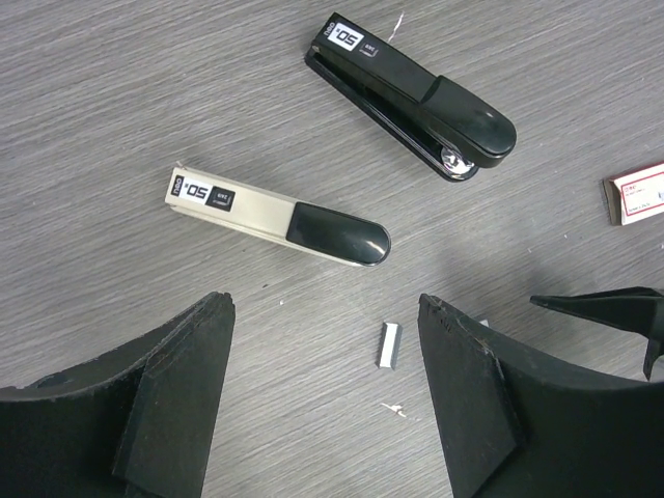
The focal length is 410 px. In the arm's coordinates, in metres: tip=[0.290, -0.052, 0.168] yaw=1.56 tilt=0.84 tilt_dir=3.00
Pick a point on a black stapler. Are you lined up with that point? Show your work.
Black stapler: at (448, 127)
Going straight down, the gripper lands at: (296, 266)
Offset right in the picture ≈ 0.090 m
Offset up in the picture ≈ 0.089 m
Picture right, in the arm's axes = (cos(yaw), sin(yaw)) = (cos(1.56), sin(1.56)) = (0.011, 1.000)
Picture up, in the arm's axes = (-sin(yaw), cos(yaw)) = (-1.000, 0.011)
Move = offset right × picture right + offset up × picture up = 0.090 × (0.011, 1.000) + 0.089 × (-1.000, 0.011) = (-0.088, 0.091) m
New position = tip + move = (0.290, -0.052) + (-0.088, 0.091) = (0.202, 0.039) m
Distance to move = √((-0.088)² + 0.091²) = 0.127 m
Lined up (within 0.02 m)? 0.127 ≥ 0.02, so no
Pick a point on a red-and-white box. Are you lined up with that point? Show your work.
Red-and-white box: at (635, 192)
Going straight down, the gripper lands at: (296, 266)
Offset right in the picture ≈ 0.276 m
Offset up in the picture ≈ 0.057 m
Picture right, in the arm's axes = (cos(yaw), sin(yaw)) = (cos(1.56), sin(1.56)) = (0.011, 1.000)
Picture up, in the arm's axes = (-sin(yaw), cos(yaw)) = (-1.000, 0.011)
Move = offset right × picture right + offset up × picture up = 0.276 × (0.011, 1.000) + 0.057 × (-1.000, 0.011) = (-0.054, 0.277) m
New position = tip + move = (0.290, -0.052) + (-0.054, 0.277) = (0.236, 0.225) m
Distance to move = √((-0.054)² + 0.277²) = 0.282 m
Lined up (within 0.02 m)? 0.282 ≥ 0.02, so no
